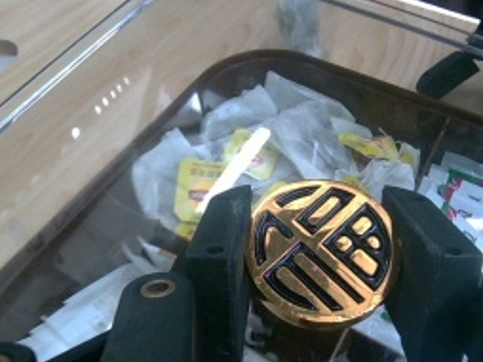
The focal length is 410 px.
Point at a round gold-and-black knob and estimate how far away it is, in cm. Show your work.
Pixel: (322, 250)
Edge pixels: (320, 180), (320, 328)
Size in the image = 328 - 180 = 148 px
Physical size ≈ 3.4 cm
Depth = focal length * physical size / size in the image = 410 * 3.4 / 148 = 9.4 cm
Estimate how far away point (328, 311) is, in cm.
8.7
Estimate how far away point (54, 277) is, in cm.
18.3
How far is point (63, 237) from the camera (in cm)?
17.8
